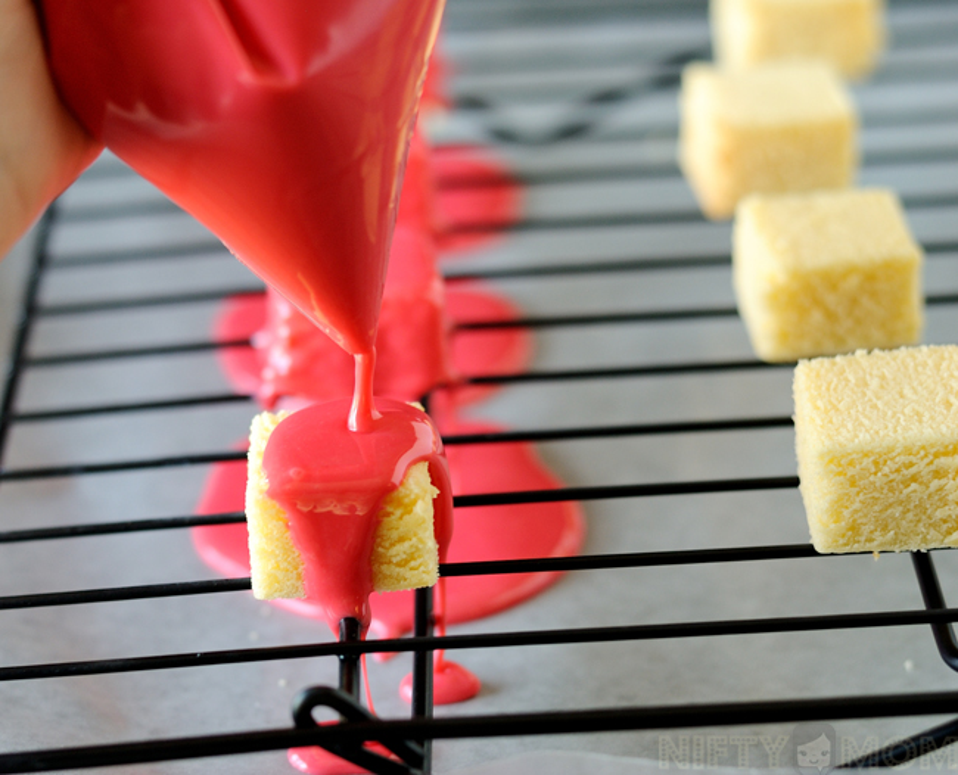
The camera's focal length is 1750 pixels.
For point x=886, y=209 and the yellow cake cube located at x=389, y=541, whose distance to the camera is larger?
point x=886, y=209
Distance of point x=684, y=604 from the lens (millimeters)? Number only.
300
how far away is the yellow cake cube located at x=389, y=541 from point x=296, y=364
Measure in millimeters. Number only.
59
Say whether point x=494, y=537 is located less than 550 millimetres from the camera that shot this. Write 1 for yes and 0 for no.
1
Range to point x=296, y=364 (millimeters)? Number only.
310
